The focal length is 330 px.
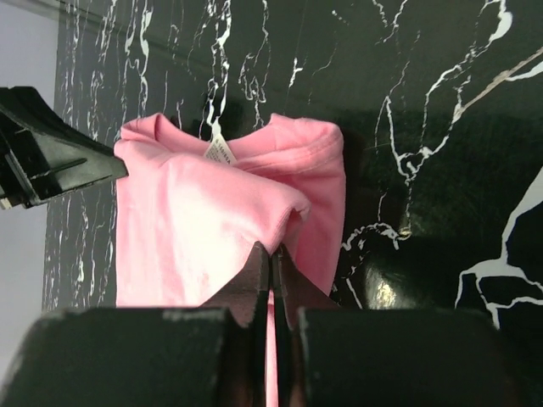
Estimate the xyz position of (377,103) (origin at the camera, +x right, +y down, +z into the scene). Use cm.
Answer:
(4.8, -4.9, 15.5)

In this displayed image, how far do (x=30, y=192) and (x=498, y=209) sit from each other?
336 mm

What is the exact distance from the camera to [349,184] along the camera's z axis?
0.166m

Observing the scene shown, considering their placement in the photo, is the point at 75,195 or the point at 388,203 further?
the point at 75,195

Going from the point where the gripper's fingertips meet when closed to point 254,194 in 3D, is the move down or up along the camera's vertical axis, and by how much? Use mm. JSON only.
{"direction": "up", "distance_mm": 25}

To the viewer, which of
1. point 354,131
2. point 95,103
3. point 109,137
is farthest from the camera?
point 95,103

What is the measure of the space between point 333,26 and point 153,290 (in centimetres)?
21.8

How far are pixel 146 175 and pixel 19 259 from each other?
606 millimetres

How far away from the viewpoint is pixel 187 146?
0.851ft

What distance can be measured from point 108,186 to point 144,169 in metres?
0.180

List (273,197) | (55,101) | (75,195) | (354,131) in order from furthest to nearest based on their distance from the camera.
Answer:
(55,101) > (75,195) > (354,131) > (273,197)

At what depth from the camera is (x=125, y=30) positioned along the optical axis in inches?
14.52

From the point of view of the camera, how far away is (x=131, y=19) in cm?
35.7

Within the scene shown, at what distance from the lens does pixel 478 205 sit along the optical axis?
12.6cm

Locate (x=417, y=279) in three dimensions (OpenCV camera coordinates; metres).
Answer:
(0.061, 0.031, 0.143)

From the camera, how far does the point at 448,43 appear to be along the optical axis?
0.133m

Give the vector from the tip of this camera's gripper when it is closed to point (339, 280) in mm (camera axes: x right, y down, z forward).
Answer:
(35, 18, 21)

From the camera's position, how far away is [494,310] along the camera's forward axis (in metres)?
0.122

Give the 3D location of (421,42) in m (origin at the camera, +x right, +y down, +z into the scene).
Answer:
(0.063, -0.070, 0.141)

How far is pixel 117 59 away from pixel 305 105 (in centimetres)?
30.7

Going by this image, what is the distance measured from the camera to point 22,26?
581mm

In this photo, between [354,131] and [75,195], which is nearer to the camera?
[354,131]

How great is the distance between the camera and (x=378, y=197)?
0.155 metres

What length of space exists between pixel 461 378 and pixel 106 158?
30.7cm

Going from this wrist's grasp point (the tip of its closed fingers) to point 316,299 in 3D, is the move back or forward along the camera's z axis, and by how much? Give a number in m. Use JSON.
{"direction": "back", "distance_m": 0.065}

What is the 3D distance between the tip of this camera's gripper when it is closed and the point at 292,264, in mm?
36

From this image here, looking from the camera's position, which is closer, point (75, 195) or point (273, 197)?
point (273, 197)
